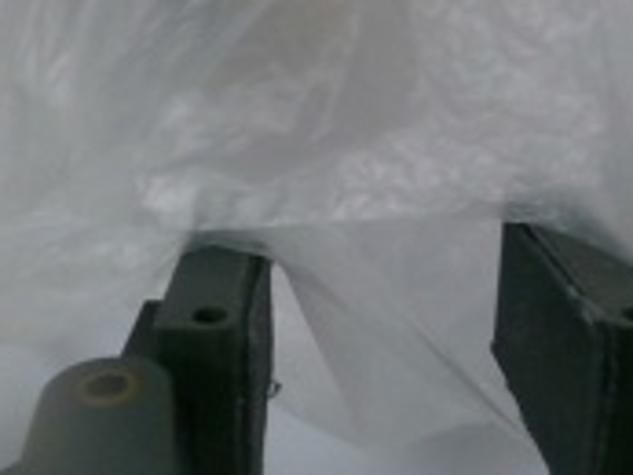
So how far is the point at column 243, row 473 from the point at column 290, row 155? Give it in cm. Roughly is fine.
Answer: about 4 cm
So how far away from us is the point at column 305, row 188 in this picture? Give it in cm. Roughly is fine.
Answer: about 10 cm
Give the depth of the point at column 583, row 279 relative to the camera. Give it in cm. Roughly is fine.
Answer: about 8 cm
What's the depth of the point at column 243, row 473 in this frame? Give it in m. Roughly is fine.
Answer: about 0.08 m
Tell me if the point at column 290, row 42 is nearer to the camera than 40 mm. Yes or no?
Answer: no
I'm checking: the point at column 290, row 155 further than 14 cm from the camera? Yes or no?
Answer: no
